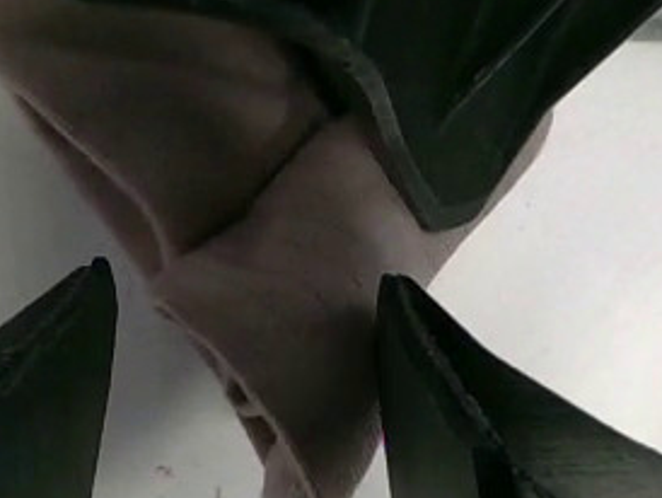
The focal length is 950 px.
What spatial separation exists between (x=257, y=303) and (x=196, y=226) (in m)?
0.021

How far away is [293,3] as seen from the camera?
3.70 inches

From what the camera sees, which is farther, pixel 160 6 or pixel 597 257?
pixel 597 257

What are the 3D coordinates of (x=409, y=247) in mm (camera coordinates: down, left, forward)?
(0, -14, 170)

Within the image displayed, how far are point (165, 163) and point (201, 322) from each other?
0.030m

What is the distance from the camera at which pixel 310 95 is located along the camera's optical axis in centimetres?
17.9

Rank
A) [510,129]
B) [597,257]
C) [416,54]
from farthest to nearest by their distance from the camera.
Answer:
[597,257] > [510,129] > [416,54]

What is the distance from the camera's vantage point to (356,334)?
0.160 meters

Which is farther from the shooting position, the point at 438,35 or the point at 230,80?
the point at 230,80

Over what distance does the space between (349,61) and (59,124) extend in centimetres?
6.9

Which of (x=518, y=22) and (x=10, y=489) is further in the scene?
(x=518, y=22)

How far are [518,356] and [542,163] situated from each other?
0.152ft

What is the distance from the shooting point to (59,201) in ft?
0.565

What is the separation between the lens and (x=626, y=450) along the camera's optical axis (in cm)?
8.5

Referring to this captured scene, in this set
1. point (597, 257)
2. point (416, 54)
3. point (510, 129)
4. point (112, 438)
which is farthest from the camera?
point (597, 257)

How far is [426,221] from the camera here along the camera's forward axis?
0.164 meters

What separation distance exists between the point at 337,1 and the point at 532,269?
0.141 meters

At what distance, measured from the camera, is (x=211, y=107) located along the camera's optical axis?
0.169 metres

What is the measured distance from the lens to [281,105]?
0.175 metres

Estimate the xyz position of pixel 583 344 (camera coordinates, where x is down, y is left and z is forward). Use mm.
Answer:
(23, -62, 240)

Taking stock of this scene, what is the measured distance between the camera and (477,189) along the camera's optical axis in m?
0.165

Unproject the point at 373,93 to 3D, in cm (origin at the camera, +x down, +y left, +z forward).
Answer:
(-2.0, -0.5, 12.3)

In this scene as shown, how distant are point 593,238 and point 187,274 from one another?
0.386ft
